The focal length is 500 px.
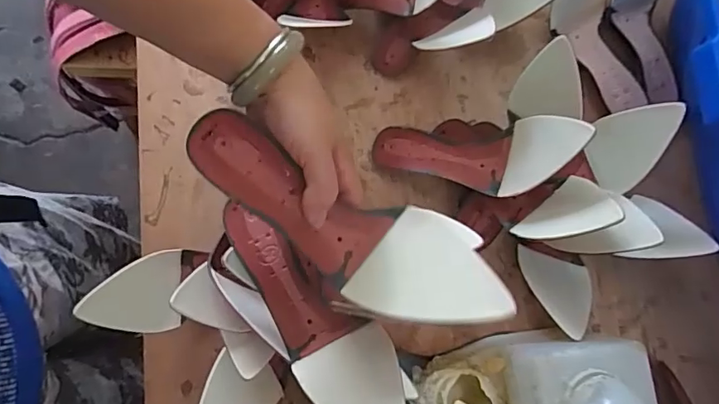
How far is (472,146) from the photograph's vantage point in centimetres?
55.4

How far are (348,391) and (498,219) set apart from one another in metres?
0.262

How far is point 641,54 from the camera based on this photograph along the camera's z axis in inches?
24.67

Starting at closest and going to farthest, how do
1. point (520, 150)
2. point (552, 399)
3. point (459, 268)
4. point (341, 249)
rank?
point (459, 268)
point (341, 249)
point (552, 399)
point (520, 150)

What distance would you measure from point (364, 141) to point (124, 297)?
0.315 m

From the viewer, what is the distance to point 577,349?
470 mm

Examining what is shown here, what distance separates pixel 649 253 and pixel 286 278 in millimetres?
398

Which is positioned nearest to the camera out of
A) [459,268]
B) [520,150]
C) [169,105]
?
[459,268]

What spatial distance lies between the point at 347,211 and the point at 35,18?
1.662m

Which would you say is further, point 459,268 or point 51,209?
point 51,209

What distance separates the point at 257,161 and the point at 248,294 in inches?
6.69

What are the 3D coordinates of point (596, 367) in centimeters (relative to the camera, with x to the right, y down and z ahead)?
(21.6, 15.1, 45.5)

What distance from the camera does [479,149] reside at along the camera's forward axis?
21.67 inches

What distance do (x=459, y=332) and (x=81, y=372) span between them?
0.474 metres

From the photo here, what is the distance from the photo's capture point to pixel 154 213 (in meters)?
0.578

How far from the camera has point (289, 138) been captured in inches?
13.54

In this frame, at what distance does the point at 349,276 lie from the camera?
37.9 cm

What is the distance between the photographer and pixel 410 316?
1.157ft

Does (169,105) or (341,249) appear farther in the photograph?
(169,105)

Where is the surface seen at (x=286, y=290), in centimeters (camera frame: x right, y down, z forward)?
(-6.4, 7.7, 44.0)

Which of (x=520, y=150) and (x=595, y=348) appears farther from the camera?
(x=520, y=150)

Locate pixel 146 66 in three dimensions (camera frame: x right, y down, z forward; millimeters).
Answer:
(-260, -165, 612)

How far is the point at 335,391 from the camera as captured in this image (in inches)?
16.00
